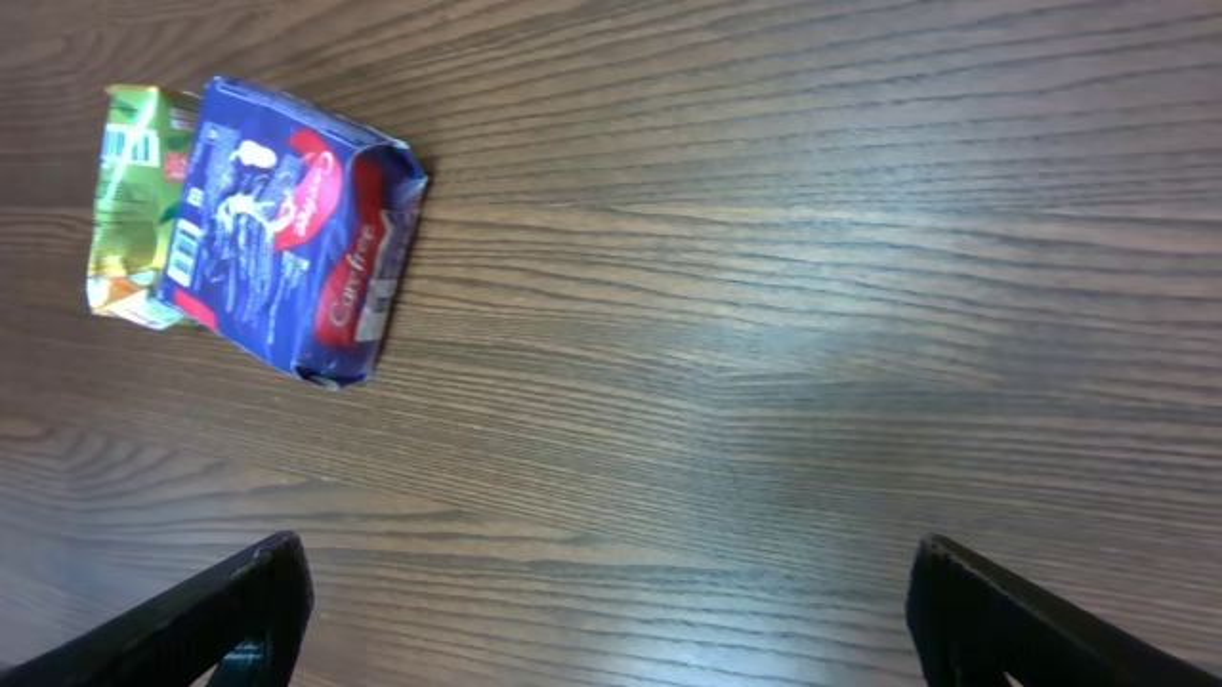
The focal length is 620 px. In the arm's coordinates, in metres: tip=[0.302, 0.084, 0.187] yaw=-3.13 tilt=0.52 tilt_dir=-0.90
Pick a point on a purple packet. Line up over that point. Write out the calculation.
Purple packet: pixel (302, 189)
Where the gripper would land: (750, 406)
Error right in the image ~ -0.202 m
Error up in the image ~ 0.100 m
Image right, in the arm's axes = (cos(yaw), sin(yaw)) = (cos(-3.13), sin(-3.13)) = (-1.000, -0.012)
Image up, in the arm's axes = (-sin(yaw), cos(yaw)) = (0.012, -1.000)
Move = error right * image right + error up * image up = -0.202 * (-1.000, -0.012) + 0.100 * (0.012, -1.000) = (0.203, -0.098) m
Goal = tip + move = (0.302, 0.084) + (0.203, -0.098) = (0.505, -0.014) m
Length of the move = sqrt(0.203**2 + (-0.098)**2) = 0.225 m
Lined up to begin with (within 0.02 m)? 0.225 >= 0.02, so no
